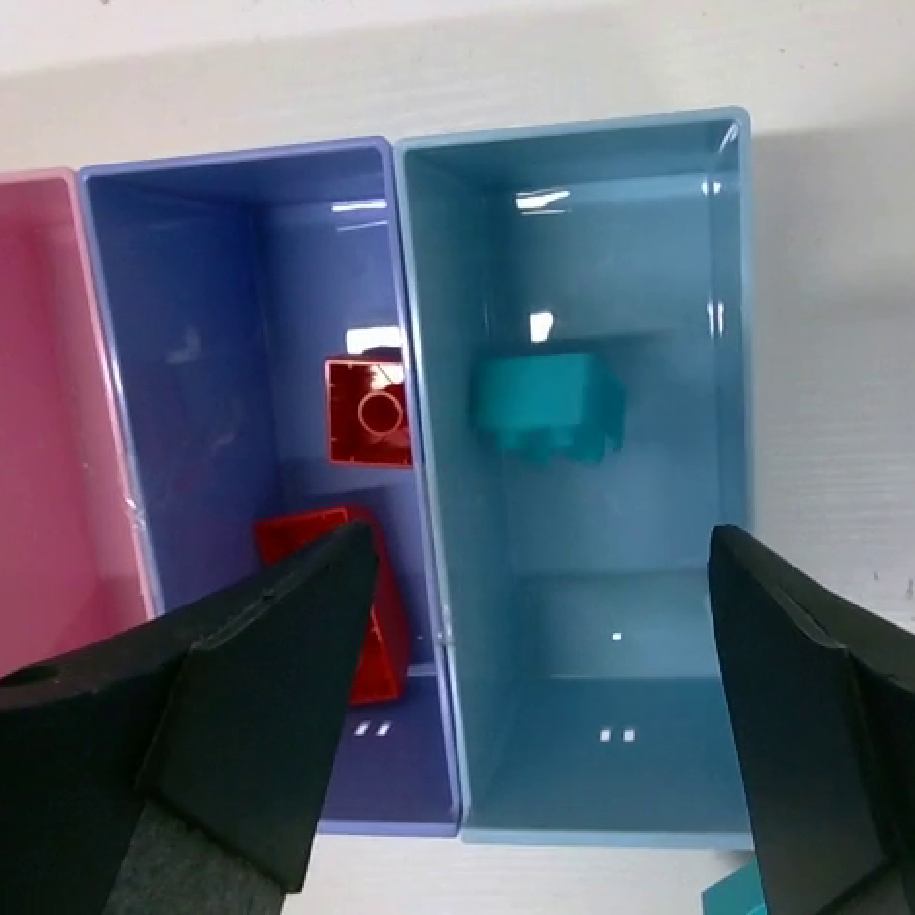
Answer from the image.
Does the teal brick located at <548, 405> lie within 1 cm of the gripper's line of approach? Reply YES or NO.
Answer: NO
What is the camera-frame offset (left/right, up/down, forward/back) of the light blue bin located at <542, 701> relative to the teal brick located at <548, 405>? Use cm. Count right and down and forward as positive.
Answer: -0.3, 9.2, 4.2
